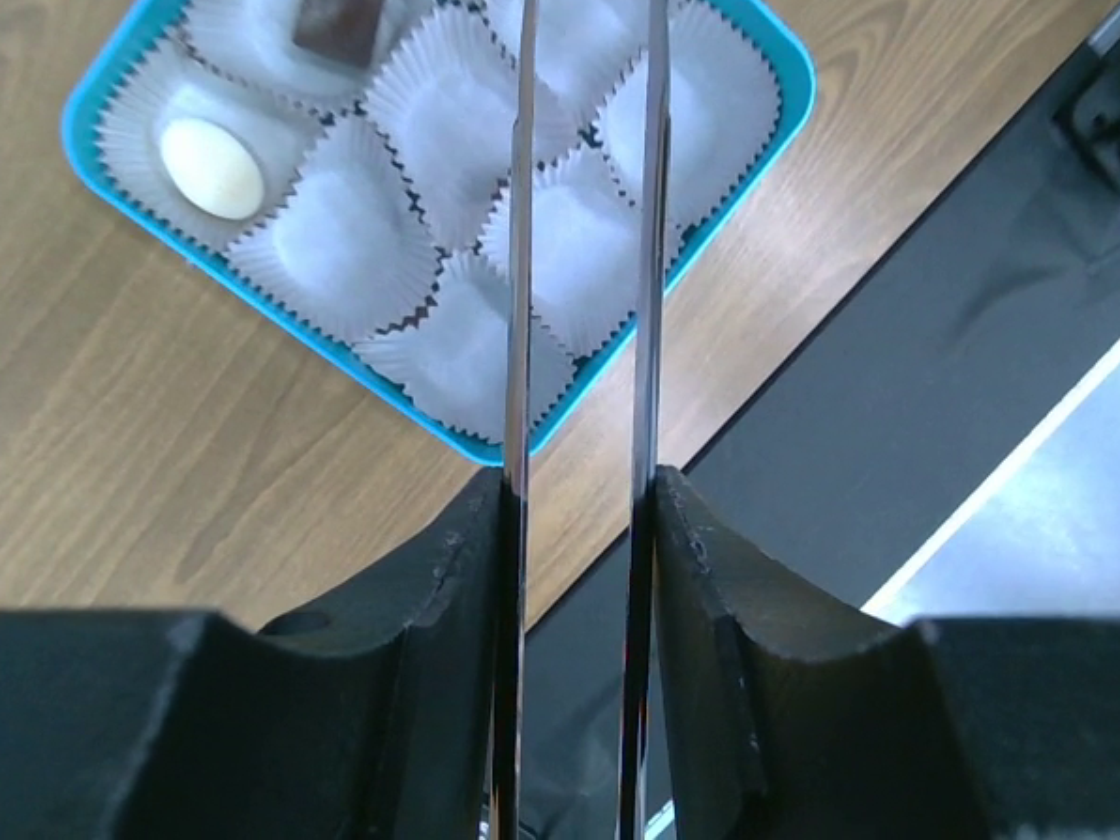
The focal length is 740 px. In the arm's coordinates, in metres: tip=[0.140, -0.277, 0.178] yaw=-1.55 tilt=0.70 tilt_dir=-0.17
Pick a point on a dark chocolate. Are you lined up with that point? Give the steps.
Dark chocolate: at (341, 8)
Spot straight below the gripper: (524, 367)
Gap right in the image ≈ -0.062 m
Gap up in the image ≈ 0.132 m
Image right, in the arm's axes = (cos(yaw), sin(yaw)) = (cos(-1.55), sin(-1.55)) = (0.021, -1.000)
Image up, in the arm's axes = (-sin(yaw), cos(yaw)) = (1.000, 0.021)
Move = gap right × image right + gap up × image up = -0.062 × (0.021, -1.000) + 0.132 × (1.000, 0.021) = (0.131, 0.065) m
New position = tip + move = (0.140, -0.277) + (0.131, 0.065) = (0.271, -0.212) m
Length of the move = √(0.131² + 0.065²) = 0.146 m
Lined up (within 0.02 m)? 0.146 ≥ 0.02, so no
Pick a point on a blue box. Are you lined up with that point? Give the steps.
Blue box: at (156, 8)
Spot straight below the gripper: (524, 367)
Gap right in the image ≈ -0.113 m
Gap up in the image ≈ 0.122 m
Image right, in the arm's axes = (cos(yaw), sin(yaw)) = (cos(-1.55), sin(-1.55)) = (0.021, -1.000)
Image up, in the arm's axes = (-sin(yaw), cos(yaw)) = (1.000, 0.021)
Move = gap right × image right + gap up × image up = -0.113 × (0.021, -1.000) + 0.122 × (1.000, 0.021) = (0.120, 0.116) m
New position = tip + move = (0.140, -0.277) + (0.120, 0.116) = (0.260, -0.161) m
Length of the move = √(0.120² + 0.116²) = 0.167 m
Lined up (within 0.02 m)? 0.167 ≥ 0.02, so no
